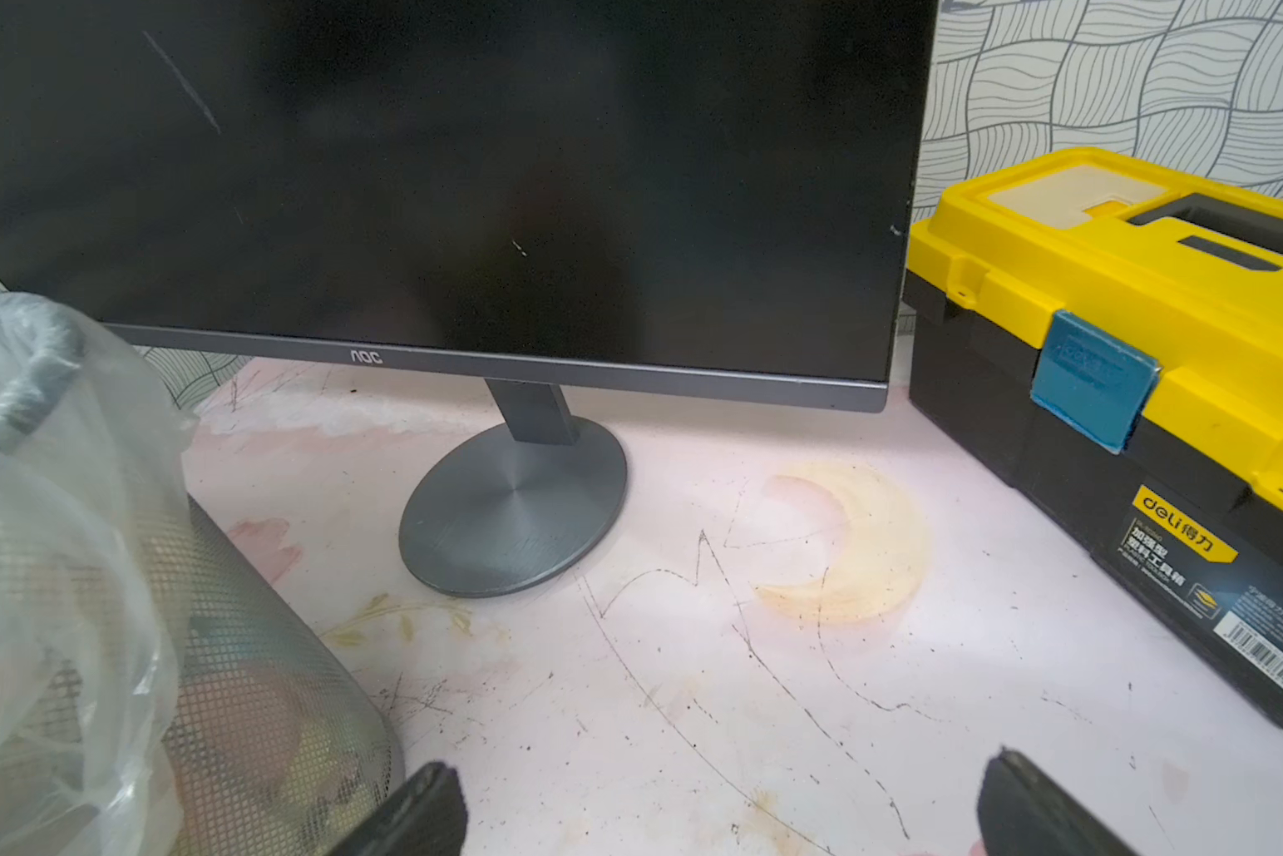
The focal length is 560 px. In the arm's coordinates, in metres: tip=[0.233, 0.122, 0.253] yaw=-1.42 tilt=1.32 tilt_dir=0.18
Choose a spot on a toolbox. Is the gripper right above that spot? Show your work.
Toolbox: pixel (1230, 370)
Going straight down, the gripper lands: below the image
Offset right in the image: about 0.234 m
Offset up in the image: about 0.189 m
Image right, in the arm's axes = (cos(yaw), sin(yaw)) = (cos(-1.42), sin(-1.42)) = (0.150, -0.989)
Image up, in the arm's axes = (-sin(yaw), cos(yaw)) = (0.989, 0.150)
Move = offset right * image right + offset up * image up = 0.234 * (0.150, -0.989) + 0.189 * (0.989, 0.150) = (0.222, -0.203) m
New position = tip + move = (0.233, 0.122) + (0.222, -0.203) = (0.455, -0.081) m
Length of the move = sqrt(0.222^2 + (-0.203)^2) = 0.301 m
Lined up (within 0.02 m)? 0.301 >= 0.02, so no
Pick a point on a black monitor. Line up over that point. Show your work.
Black monitor: pixel (536, 183)
Going straight down, the gripper lands: below the image
Offset right in the image: about -0.078 m
Offset up in the image: about 0.222 m
Image right, in the arm's axes = (cos(yaw), sin(yaw)) = (cos(-1.42), sin(-1.42)) = (0.150, -0.989)
Image up, in the arm's axes = (-sin(yaw), cos(yaw)) = (0.989, 0.150)
Move = offset right * image right + offset up * image up = -0.078 * (0.150, -0.989) + 0.222 * (0.989, 0.150) = (0.208, 0.110) m
New position = tip + move = (0.233, 0.122) + (0.208, 0.110) = (0.441, 0.232) m
Length of the move = sqrt(0.208^2 + 0.110^2) = 0.235 m
Lined up to begin with (within 0.02 m)? 0.235 >= 0.02, so no
